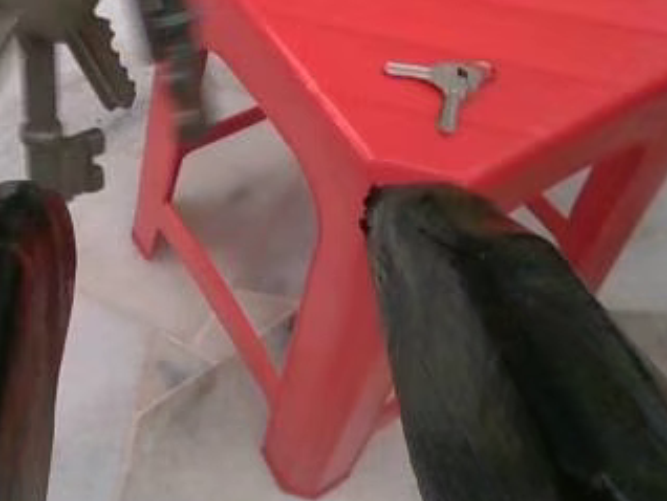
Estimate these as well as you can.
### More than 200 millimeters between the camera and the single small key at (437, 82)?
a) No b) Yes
b)

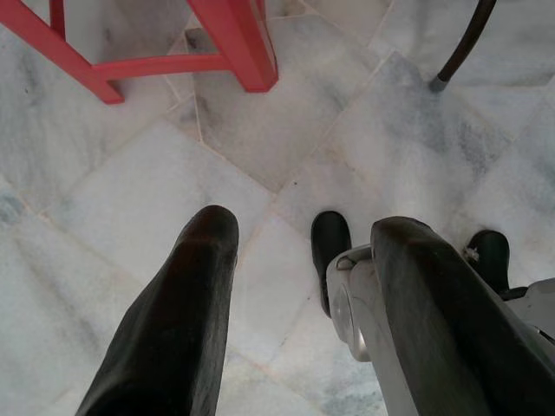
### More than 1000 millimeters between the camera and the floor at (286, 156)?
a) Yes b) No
b)

